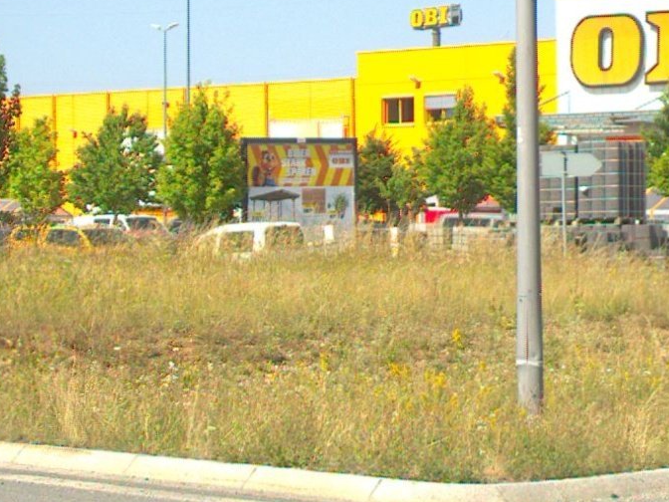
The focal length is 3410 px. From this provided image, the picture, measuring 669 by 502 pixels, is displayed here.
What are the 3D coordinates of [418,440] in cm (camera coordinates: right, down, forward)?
(44, 99, 1804)

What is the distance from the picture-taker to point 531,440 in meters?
18.0

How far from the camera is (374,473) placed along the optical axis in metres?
17.2

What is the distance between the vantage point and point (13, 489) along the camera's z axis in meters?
17.4

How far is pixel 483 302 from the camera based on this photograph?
109ft

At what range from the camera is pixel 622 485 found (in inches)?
688

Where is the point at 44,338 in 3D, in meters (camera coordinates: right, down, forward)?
(-2.56, 0.76, 30.09)

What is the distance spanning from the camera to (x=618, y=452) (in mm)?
18036

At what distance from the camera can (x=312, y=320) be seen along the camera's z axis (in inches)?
1251

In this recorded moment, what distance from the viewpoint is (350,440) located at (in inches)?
718

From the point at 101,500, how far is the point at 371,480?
137 centimetres

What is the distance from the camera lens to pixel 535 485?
55.5 ft

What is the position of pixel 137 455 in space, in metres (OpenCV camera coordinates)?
(-1.07, 1.11, 18.68)
